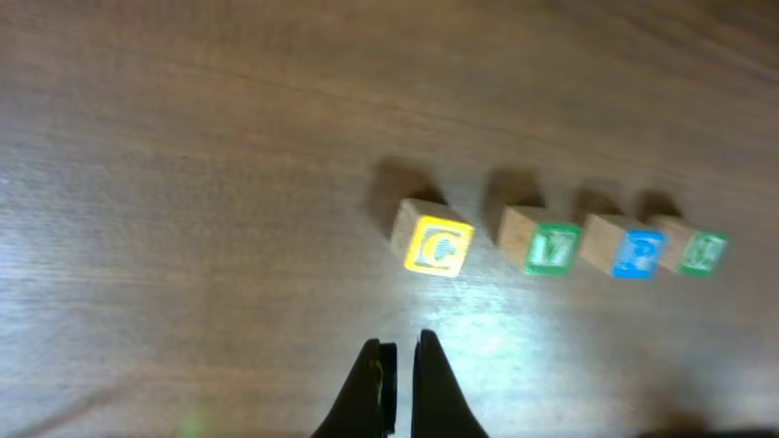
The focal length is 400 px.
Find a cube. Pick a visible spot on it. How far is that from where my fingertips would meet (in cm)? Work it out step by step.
Where the fingertips would meet: at (386, 359), depth ≈ 9.5 cm
Cube: at (431, 236), depth ≈ 19.9 cm
Ahead = object depth - fingertip depth = 19.9 - 9.5 = 10.4 cm
Right of the fingertips ≈ 2.1 cm
Down from the fingertips ≈ -2.5 cm
Distance = √(ahead² + right² + down²) = √(10.4² + 2.1² + (-2.5)²) = 10.9 cm
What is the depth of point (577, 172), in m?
0.241
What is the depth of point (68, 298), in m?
0.195
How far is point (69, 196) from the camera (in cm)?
17.9
